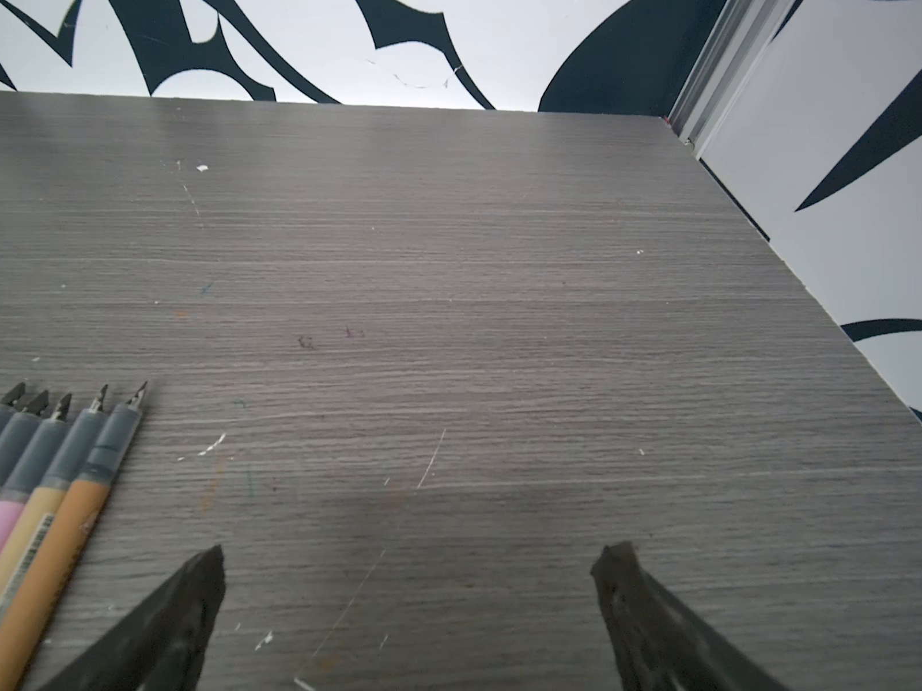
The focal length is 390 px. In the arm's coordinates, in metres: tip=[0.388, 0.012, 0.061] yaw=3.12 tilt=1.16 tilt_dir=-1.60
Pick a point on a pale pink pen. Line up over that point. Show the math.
Pale pink pen: pixel (23, 481)
Where the gripper would land: (407, 606)
Error right in the image ≈ -0.144 m
Error up in the image ≈ 0.037 m
Image right, in the arm's axes = (cos(yaw), sin(yaw)) = (cos(3.12), sin(3.12)) = (-1.000, 0.022)
Image up, in the arm's axes = (-sin(yaw), cos(yaw)) = (-0.022, -1.000)
Move = error right * image right + error up * image up = -0.144 * (-1.000, 0.022) + 0.037 * (-0.022, -1.000) = (0.143, -0.040) m
New position = tip + move = (0.388, 0.012) + (0.143, -0.040) = (0.531, -0.028) m
Distance to move = sqrt(0.143^2 + (-0.040)^2) = 0.148 m
Lined up before moving (within 0.02 m)? 0.148 >= 0.02, so no
